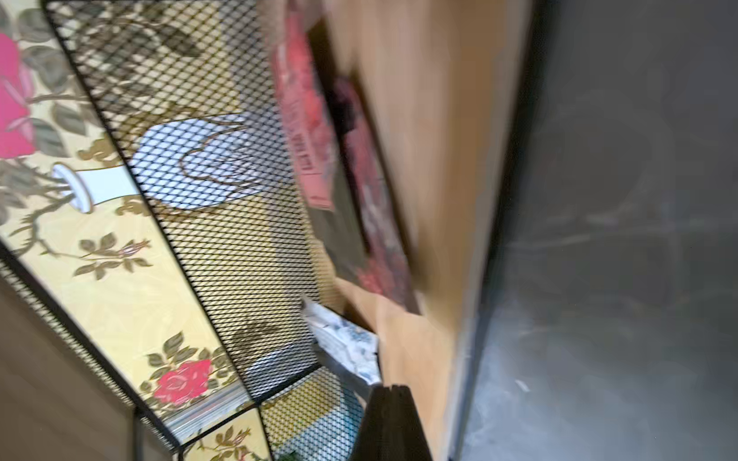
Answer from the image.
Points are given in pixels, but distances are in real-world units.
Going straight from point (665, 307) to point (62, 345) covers twenty-six centimetres.
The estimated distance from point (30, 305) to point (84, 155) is twenty-eight centimetres.
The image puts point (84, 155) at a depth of thirty-six centimetres.
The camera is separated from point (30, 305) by sixteen centimetres.
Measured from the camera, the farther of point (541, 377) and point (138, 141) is point (138, 141).
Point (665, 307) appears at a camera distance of six centimetres.
